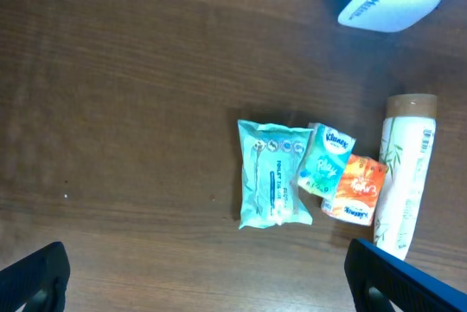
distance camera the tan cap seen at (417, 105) 30.6 centimeters
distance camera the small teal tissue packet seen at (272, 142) 30.5 centimeters
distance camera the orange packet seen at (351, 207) 32.5 centimeters
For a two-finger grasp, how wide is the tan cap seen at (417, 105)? 2.5 centimeters
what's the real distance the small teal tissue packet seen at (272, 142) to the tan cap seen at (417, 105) 16.5 centimeters
